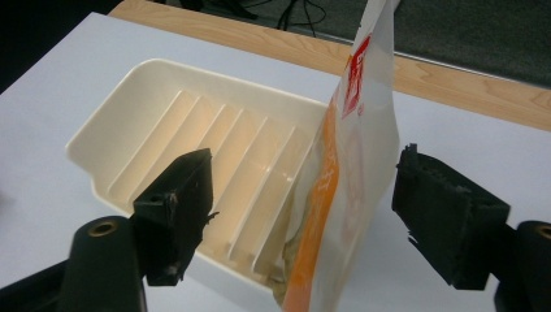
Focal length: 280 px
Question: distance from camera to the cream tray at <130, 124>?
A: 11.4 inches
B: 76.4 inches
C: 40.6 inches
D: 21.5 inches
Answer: A

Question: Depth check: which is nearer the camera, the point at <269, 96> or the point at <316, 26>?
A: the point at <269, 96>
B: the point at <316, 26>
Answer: A

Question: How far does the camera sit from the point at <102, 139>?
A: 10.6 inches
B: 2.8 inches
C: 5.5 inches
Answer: A

